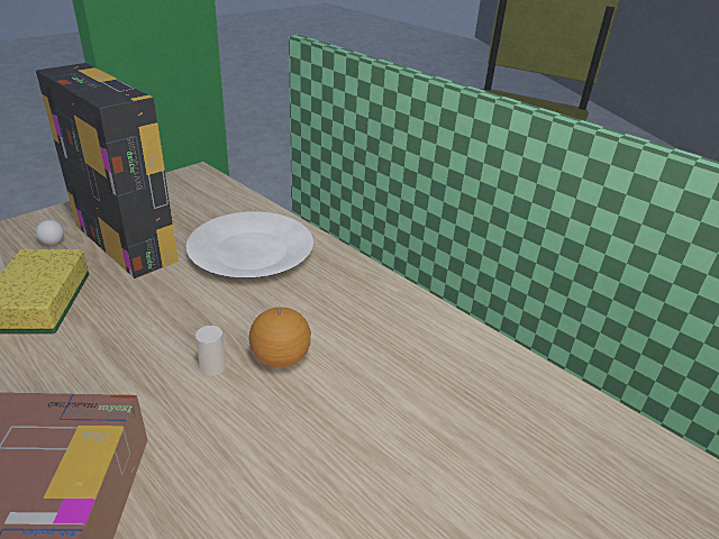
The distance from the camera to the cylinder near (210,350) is 541 mm.
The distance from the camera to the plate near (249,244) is 754 mm.
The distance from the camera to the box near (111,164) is 600 mm.
